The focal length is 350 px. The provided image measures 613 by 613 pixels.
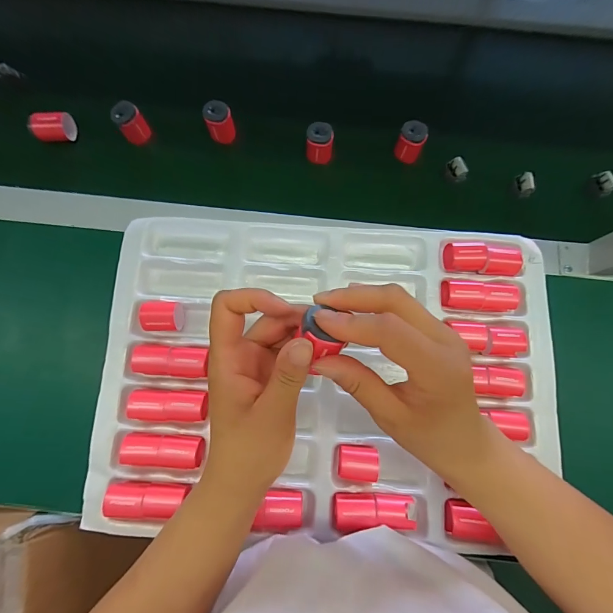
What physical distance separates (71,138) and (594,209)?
0.679 metres

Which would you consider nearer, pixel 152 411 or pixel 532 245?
pixel 152 411

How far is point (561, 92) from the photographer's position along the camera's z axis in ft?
1.721

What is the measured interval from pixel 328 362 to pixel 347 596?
0.445ft

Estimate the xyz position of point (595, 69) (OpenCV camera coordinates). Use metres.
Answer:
(0.413, -0.338, 0.498)

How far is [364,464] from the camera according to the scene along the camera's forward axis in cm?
32.9

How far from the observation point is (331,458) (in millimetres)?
343

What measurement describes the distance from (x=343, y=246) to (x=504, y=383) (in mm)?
215

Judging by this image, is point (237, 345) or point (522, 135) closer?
point (237, 345)

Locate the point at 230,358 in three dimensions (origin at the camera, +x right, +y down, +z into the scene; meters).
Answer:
(-0.048, 0.033, 0.219)

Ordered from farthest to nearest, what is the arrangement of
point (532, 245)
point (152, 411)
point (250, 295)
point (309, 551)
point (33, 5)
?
point (33, 5) > point (532, 245) > point (152, 411) > point (309, 551) > point (250, 295)

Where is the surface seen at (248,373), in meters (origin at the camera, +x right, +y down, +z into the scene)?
(-0.037, 0.044, 0.225)

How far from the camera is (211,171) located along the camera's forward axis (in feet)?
4.424

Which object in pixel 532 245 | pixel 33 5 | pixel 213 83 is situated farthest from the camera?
pixel 213 83

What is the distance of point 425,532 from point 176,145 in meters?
1.363

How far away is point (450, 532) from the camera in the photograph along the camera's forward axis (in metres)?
0.324

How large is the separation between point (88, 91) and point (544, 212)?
125.4cm

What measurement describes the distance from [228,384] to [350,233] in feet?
0.770

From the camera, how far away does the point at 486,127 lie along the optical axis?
0.587 meters

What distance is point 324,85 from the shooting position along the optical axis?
45.95 inches

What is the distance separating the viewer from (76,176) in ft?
3.427

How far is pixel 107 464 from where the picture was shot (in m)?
0.339

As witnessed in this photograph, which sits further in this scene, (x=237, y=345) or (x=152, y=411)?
(x=152, y=411)
